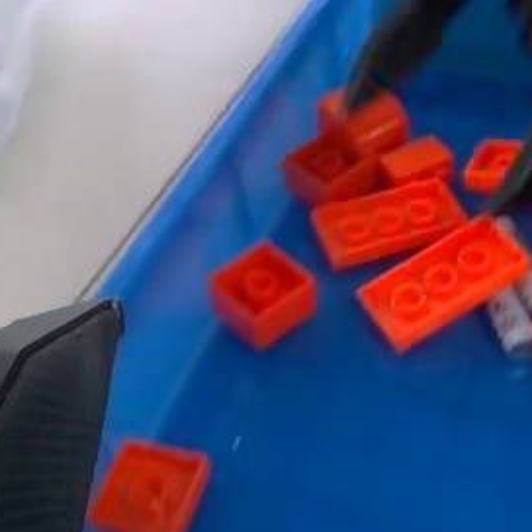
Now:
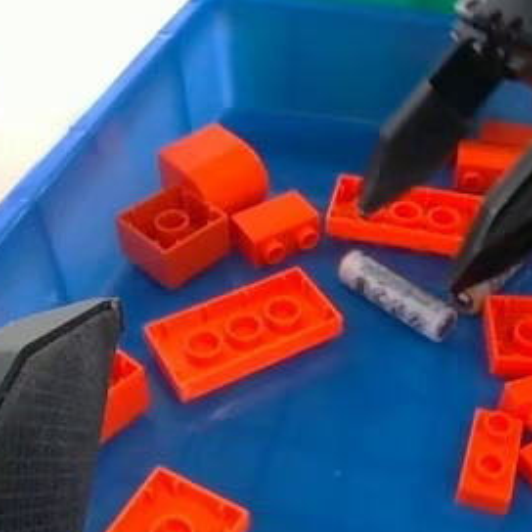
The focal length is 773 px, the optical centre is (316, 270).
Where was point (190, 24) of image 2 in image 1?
out of view
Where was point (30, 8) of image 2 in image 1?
out of view
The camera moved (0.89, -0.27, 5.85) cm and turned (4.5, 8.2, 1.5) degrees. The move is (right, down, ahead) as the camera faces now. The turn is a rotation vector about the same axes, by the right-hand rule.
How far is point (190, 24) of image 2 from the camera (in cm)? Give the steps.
Same point in image 1: out of view, so can't triangulate
Depth by eye ≈ 33.1 cm
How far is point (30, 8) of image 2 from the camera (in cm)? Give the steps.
Same point in image 1: out of view, so can't triangulate
Depth by eye ≈ 48.0 cm
